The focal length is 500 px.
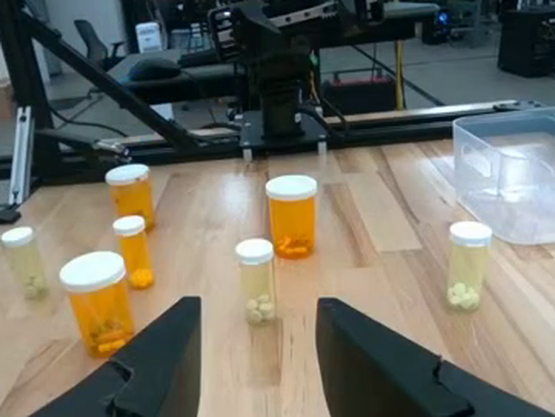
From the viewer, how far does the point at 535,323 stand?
0.362 meters

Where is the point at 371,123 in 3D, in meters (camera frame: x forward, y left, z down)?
(0.799, -0.141, -0.129)

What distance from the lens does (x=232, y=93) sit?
114.1 cm

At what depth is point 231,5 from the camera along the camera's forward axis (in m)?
0.514

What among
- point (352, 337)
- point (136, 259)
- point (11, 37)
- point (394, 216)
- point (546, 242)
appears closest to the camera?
point (352, 337)

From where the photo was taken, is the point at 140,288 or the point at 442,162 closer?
the point at 140,288

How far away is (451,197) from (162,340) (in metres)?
0.526

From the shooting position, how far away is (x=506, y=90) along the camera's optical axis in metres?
4.117

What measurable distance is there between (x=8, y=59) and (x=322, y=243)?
1.706 feet

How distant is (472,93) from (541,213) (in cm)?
407.9

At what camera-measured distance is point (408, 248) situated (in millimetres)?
469

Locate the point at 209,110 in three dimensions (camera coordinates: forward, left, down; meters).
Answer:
(1.156, 0.160, -0.226)

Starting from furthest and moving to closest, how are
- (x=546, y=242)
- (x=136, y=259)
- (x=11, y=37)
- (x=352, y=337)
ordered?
(x=11, y=37), (x=546, y=242), (x=136, y=259), (x=352, y=337)

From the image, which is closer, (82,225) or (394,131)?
(82,225)

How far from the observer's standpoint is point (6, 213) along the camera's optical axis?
0.601 metres

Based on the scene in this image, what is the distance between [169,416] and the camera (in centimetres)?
6.5

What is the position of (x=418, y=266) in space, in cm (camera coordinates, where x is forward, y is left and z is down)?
(43.7, -11.8, 5.0)

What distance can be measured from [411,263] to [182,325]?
381 mm

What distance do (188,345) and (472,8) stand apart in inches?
220.75

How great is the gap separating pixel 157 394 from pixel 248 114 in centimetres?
84.5

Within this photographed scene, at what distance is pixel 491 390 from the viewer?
6.8cm

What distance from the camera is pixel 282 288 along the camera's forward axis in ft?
1.369

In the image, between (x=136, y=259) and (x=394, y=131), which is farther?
(x=394, y=131)
